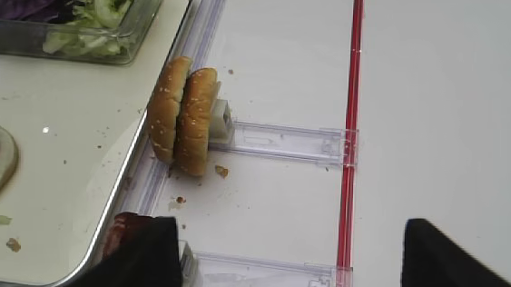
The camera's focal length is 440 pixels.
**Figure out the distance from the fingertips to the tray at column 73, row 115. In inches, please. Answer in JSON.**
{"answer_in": 14.5}

